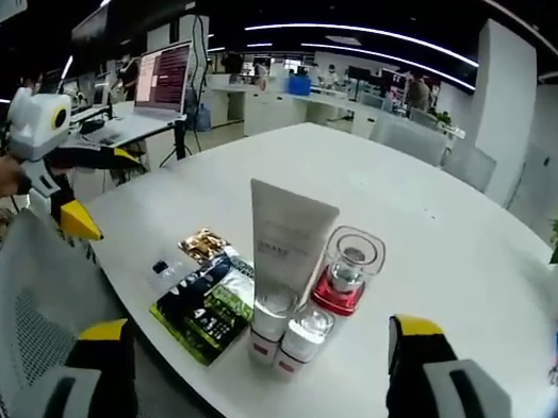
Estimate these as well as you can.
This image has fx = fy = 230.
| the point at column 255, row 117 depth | 2884mm |
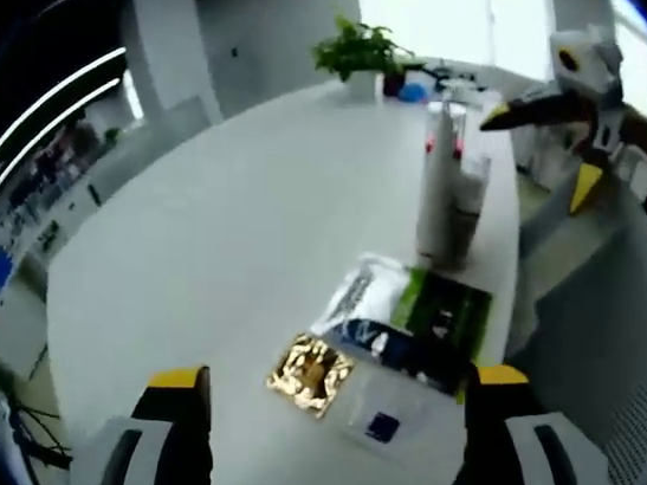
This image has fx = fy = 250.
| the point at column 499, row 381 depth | 72mm |
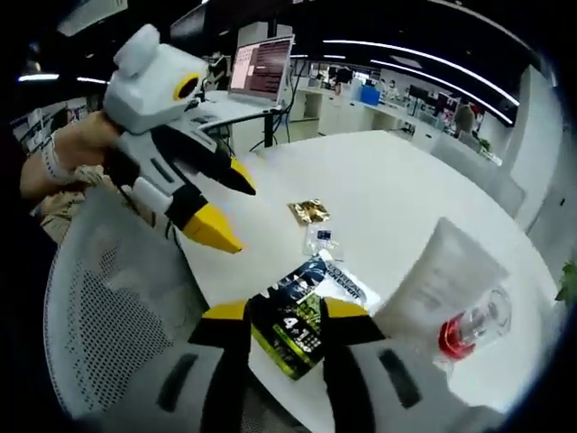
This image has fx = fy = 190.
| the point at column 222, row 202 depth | 362mm |
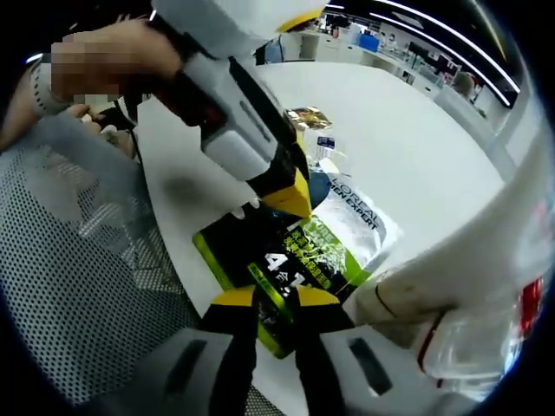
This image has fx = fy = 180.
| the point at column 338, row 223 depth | 152mm |
